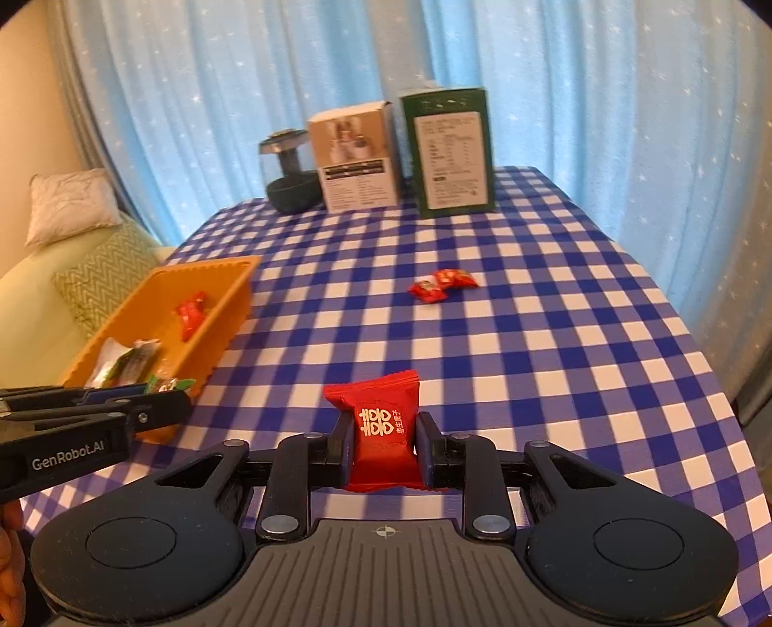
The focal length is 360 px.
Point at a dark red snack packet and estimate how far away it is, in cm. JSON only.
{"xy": [424, 290], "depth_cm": 39.1}
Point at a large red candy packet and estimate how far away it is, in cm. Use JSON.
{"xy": [384, 405], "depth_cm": 13.4}
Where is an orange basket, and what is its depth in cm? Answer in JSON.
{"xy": [145, 314], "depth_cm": 44.0}
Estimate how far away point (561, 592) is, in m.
0.038
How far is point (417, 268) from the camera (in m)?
0.447
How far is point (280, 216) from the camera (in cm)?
68.7
